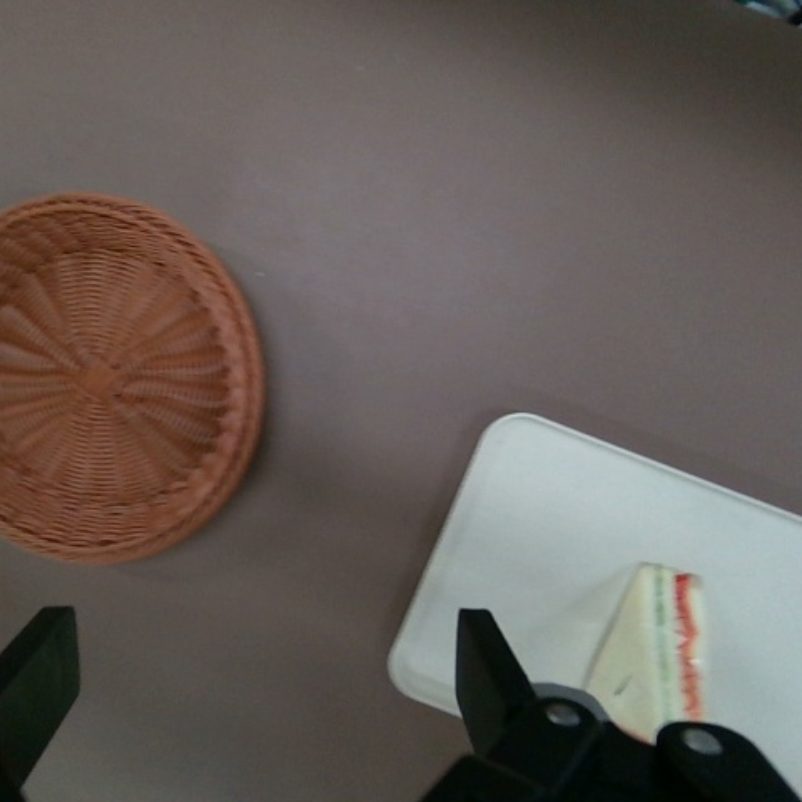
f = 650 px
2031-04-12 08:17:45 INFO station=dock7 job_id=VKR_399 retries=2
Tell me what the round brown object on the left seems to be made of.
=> It seems to be made of woven wicker or a similar material.
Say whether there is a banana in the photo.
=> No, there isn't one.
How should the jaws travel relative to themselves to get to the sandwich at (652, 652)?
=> right: 267 millimeters / down: 185 millimeters / forward: 299 millimeters
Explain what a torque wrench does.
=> A torque wrench tightens a bolt or nut to a set amount of turning force.
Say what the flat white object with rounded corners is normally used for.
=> Carrying or serving food
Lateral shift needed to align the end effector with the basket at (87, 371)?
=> left: 183 millimeters
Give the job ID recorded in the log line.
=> VKR_399
